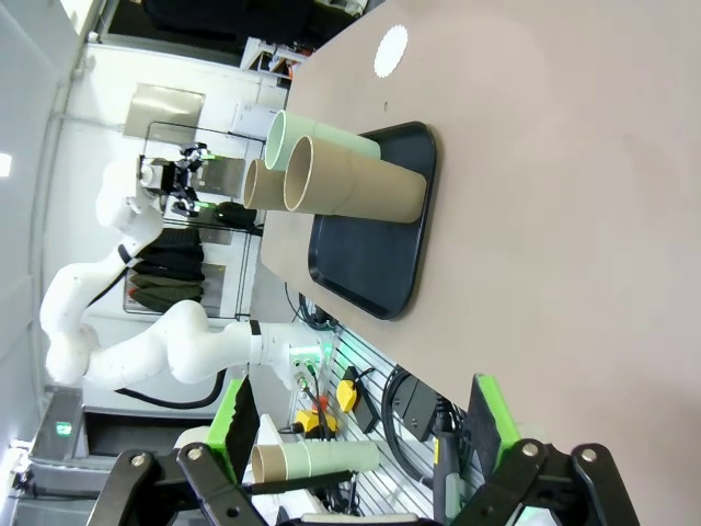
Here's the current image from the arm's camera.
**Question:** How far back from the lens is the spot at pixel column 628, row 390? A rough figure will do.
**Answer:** That's 0.24 meters.

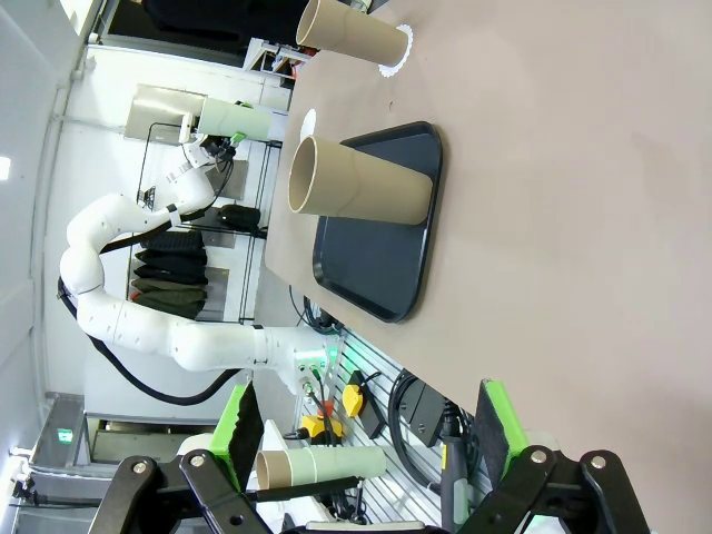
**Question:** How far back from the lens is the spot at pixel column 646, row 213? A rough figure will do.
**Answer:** That's 0.24 meters.

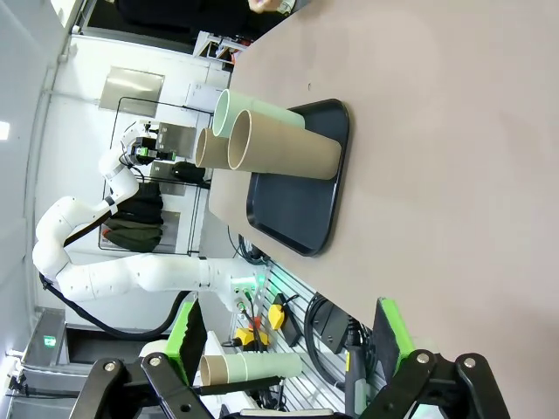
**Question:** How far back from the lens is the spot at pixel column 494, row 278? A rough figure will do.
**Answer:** That's 0.25 meters.

